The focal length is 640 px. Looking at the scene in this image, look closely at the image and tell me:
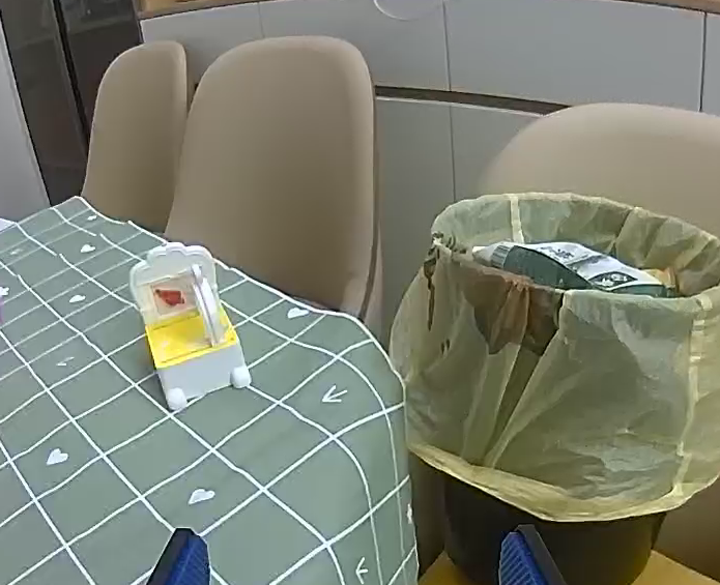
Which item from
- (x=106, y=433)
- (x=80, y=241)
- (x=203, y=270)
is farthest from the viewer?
(x=80, y=241)

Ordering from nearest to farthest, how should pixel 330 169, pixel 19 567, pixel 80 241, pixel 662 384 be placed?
pixel 19 567 → pixel 662 384 → pixel 80 241 → pixel 330 169

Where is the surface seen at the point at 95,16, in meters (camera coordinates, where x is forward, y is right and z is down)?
(1.554, -0.713, -0.785)

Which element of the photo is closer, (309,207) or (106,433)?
(106,433)

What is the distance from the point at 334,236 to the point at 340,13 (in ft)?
1.424

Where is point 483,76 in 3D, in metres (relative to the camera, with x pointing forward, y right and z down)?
(1.008, 0.201, -0.361)

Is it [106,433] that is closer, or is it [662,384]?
[662,384]

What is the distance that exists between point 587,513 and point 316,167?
787 mm

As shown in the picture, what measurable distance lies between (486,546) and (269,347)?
21.2 centimetres

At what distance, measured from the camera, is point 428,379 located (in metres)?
0.418

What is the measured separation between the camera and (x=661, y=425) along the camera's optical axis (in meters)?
0.328

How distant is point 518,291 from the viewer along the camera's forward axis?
0.340 metres

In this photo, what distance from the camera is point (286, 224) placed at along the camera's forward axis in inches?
43.30

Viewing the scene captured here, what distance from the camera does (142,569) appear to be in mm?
280

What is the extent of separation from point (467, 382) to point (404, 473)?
2.76 inches

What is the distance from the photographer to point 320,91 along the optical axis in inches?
39.23

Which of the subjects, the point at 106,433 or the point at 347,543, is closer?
the point at 347,543

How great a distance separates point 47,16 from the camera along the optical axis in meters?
1.673

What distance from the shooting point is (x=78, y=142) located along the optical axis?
74.19 inches

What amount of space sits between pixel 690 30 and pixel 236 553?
2.841 feet

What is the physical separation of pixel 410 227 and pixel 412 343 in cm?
83.0

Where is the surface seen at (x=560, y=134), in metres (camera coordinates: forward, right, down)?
(0.516, 0.169, -0.138)

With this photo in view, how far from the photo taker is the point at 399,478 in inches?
14.88
